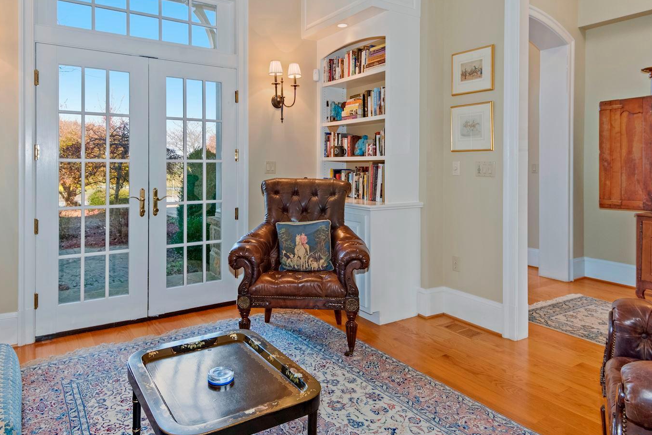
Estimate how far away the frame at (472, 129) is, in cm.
328.8
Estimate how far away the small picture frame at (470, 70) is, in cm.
328.3
